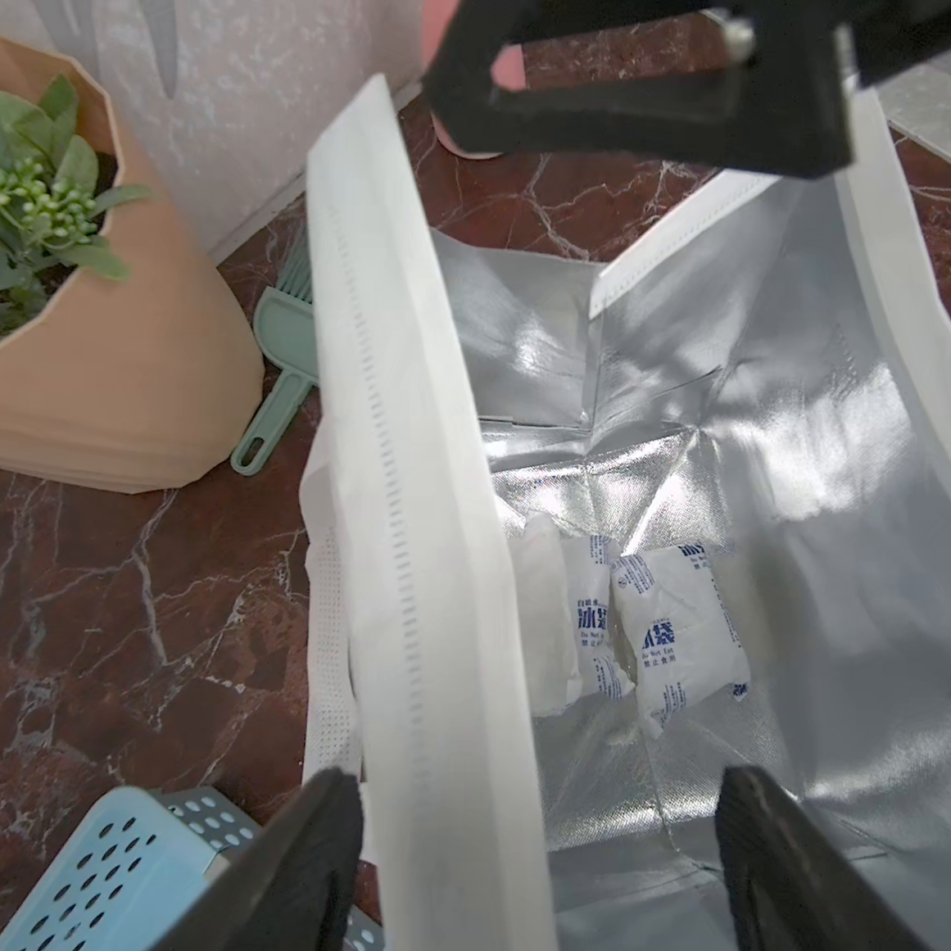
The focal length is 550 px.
Q: If the goal is to get the ice pack at pixel (684, 633) nearer the photo's vertical midline, should I tap its right or left side?
A: Right
Q: Someone sees this photo directly on a screen. Which half, right or left, should they look at to find the ice pack at pixel (684, 633)?
A: Right
